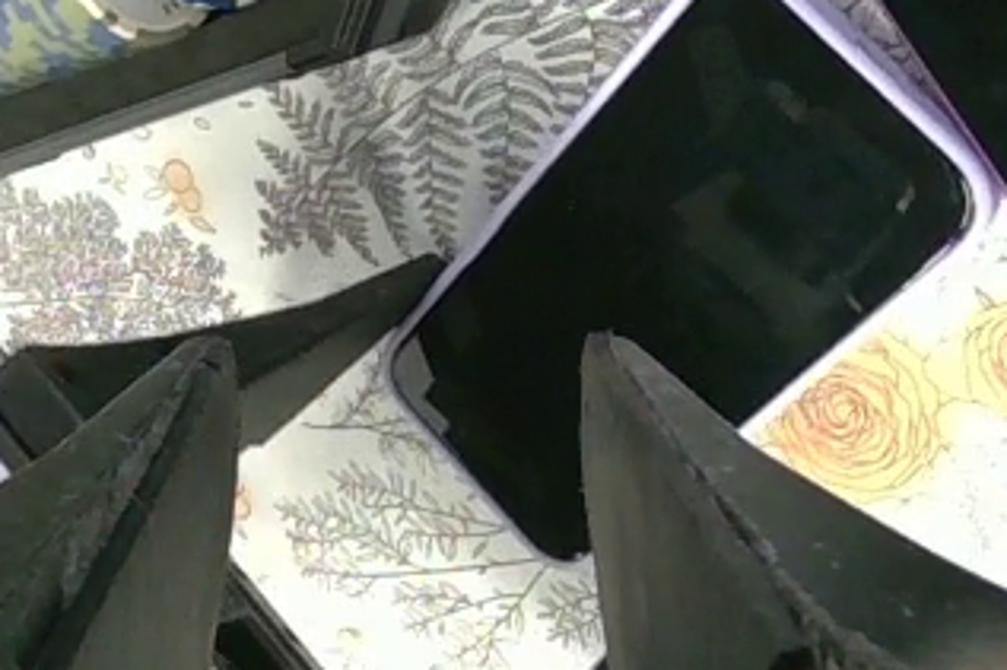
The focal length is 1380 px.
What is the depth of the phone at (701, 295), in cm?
29.4
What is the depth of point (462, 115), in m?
0.332
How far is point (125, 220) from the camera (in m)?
0.414
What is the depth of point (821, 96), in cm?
27.0
